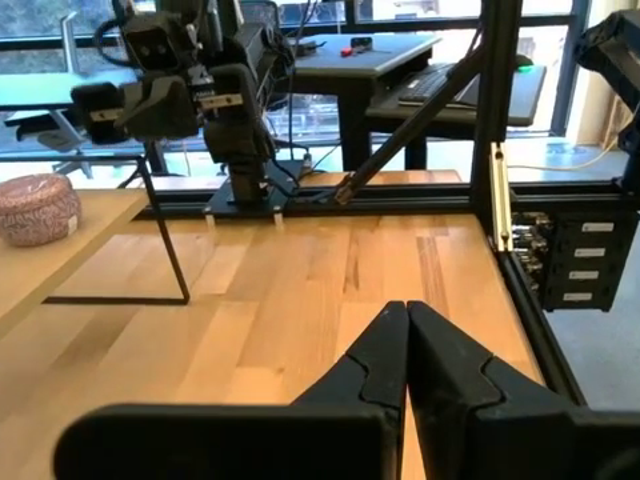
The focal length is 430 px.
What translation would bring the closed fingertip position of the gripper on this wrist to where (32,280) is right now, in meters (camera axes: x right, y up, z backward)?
(-0.219, -0.008, -0.210)

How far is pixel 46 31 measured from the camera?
3180mm

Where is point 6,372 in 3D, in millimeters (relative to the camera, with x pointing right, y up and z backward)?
(-308, -131, -454)

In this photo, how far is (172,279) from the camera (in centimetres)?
56.9

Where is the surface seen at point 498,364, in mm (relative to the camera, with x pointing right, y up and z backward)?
(30, -21, -69)

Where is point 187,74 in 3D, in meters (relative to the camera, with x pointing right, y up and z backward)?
(-0.134, 0.170, -0.457)

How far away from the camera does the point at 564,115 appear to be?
3.114 metres

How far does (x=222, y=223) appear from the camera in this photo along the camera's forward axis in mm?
688

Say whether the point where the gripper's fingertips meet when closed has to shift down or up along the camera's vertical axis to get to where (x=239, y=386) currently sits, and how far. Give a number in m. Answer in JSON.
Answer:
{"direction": "down", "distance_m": 0.115}

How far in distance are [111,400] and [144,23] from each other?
36.1 cm

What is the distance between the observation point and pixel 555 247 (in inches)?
25.17

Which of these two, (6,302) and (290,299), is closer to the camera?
(6,302)

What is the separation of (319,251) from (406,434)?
0.297 meters

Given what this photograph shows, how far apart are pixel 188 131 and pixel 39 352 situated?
278 millimetres

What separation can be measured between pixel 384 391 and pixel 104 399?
0.421 metres

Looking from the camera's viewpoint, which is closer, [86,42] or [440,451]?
[440,451]

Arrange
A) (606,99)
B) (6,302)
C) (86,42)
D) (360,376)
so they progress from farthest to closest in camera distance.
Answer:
(86,42)
(606,99)
(6,302)
(360,376)

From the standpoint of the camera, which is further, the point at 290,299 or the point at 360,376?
the point at 290,299

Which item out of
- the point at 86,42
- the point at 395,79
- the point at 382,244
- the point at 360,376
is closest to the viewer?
the point at 360,376

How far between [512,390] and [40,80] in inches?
110.71

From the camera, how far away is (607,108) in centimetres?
289.2

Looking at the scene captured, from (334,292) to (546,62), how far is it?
332.0cm

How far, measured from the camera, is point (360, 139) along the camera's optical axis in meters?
1.015

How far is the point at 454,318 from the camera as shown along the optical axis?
45.4 centimetres

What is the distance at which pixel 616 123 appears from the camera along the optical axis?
2915mm

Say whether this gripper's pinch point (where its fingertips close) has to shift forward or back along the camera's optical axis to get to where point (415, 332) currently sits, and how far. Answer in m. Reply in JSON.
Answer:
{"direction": "back", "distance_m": 0.023}

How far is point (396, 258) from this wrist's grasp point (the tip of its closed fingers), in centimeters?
46.3
